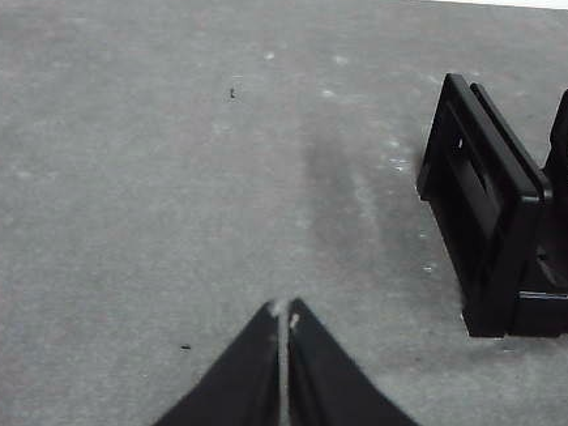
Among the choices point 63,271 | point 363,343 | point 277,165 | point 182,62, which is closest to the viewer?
point 363,343

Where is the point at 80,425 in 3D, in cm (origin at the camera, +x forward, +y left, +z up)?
(22.8, 7.6, -7.9)

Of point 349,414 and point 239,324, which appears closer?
point 349,414

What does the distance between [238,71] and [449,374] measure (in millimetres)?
320

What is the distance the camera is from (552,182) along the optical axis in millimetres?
352

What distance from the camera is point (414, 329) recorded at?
0.278 m

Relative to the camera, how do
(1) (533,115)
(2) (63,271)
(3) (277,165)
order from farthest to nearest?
(1) (533,115)
(3) (277,165)
(2) (63,271)

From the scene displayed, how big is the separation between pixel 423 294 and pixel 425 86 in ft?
0.832

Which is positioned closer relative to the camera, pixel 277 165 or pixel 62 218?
pixel 62 218

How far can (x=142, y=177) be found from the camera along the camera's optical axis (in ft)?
1.182

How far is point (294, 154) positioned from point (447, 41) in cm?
28.4

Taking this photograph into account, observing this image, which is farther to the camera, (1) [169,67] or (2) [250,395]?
(1) [169,67]

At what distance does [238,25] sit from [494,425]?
452mm

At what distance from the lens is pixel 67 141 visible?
15.19 inches

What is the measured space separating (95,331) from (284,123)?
0.712ft

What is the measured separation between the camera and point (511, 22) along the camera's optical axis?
0.647 metres

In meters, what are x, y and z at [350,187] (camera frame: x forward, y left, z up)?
(0.368, -0.041, 0.016)

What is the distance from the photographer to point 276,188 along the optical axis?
0.360 m

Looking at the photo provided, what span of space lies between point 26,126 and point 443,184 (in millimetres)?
274

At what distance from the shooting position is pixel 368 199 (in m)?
0.359

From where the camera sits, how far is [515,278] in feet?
0.840

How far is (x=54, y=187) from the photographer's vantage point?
1.132 ft

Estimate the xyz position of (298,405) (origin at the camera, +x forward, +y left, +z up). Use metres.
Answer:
(0.105, -0.002, -0.033)
